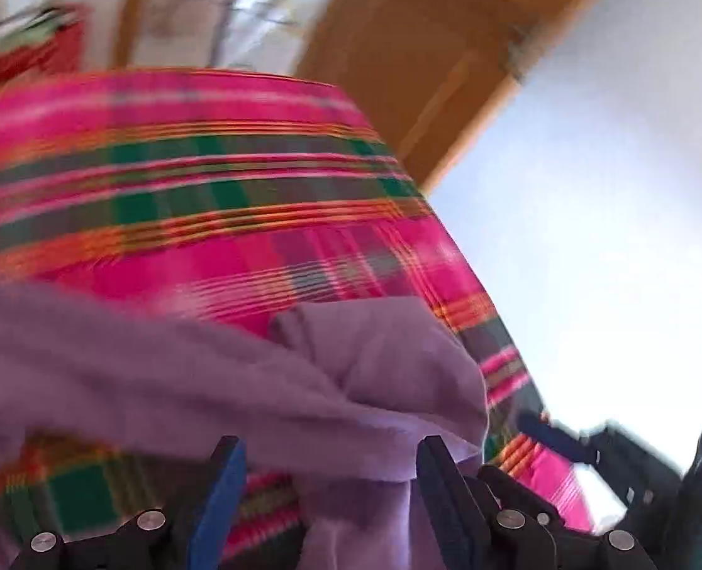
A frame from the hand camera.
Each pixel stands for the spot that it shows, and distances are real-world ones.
Based on this photo, what's the distance between the spot at (493, 339) and the spot at (524, 296)? Roughly is fine.
87 cm.
So which is further, the spot at (572, 337) or the spot at (211, 152)?
The spot at (572, 337).
how about the spot at (524, 296), is it farther than 300 cm from the camera
Nope.
Depth to the spot at (599, 156), please. Roughly is fine.
88 cm.
If I'm looking through this camera, how far away is the spot at (468, 401)? Roughly is fine.
24 cm.
Find the distance between the spot at (336, 350) and the camera. Roughly is fine.
25 cm.
How far is the spot at (493, 339) from where the picture was taken? Roughly is fine.
38 cm.
